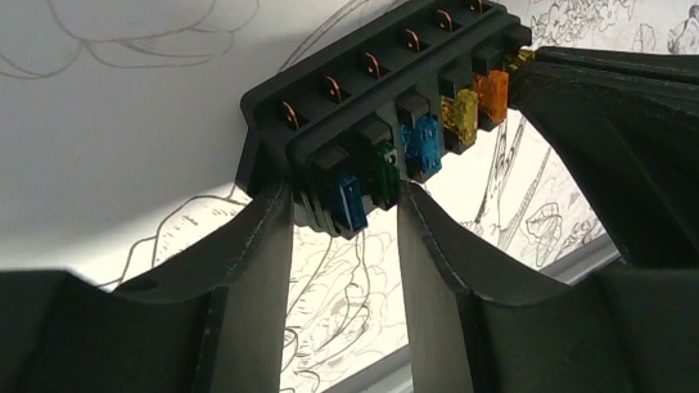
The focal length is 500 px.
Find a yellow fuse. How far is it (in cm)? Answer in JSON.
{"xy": [460, 112], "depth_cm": 15.4}
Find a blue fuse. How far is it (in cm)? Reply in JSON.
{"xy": [348, 208], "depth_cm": 13.5}
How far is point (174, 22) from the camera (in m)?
0.123
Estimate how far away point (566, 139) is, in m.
0.158
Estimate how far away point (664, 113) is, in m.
0.127
